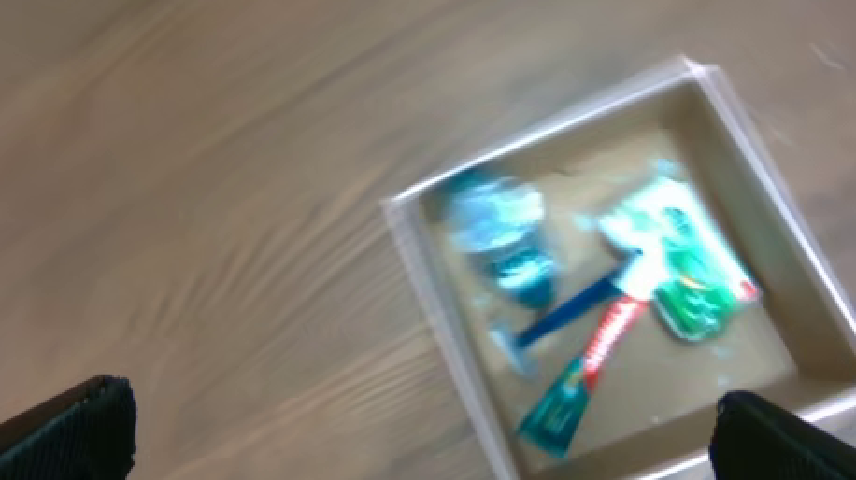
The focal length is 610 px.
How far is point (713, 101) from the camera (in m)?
0.316
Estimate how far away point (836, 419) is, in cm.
36.6
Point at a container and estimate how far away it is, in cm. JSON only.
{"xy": [795, 353], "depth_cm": 36.5}
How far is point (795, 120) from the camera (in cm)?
40.2
